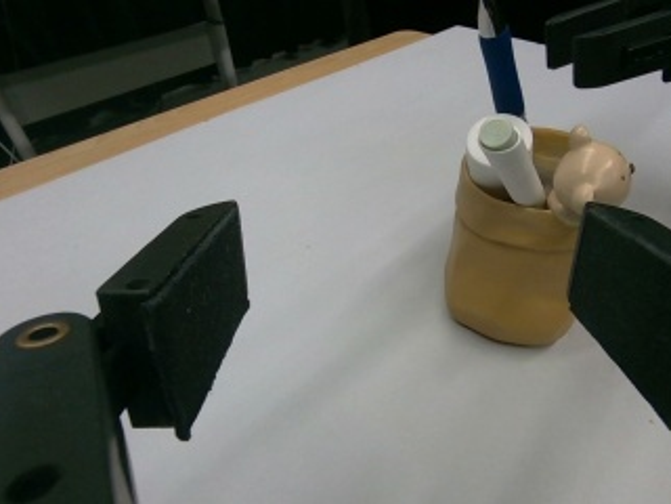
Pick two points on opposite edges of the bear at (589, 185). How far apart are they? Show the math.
True size ≈ 3.1 cm
Edge pixels: (573, 224), (607, 143)
Size in the image = sqrt((607 - 573)^2 + (224 - 143)^2) = 88 px
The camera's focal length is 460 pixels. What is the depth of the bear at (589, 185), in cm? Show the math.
Depth = focal length * true size / size in the image = 460 * 3.1 / 88 = 16.2 cm
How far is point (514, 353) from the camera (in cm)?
22.2
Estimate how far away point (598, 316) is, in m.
0.101
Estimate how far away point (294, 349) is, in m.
0.228
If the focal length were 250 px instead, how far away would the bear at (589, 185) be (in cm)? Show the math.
Depth = focal length * true size / size in the image = 250 * 3.1 / 88 = 8.8 cm
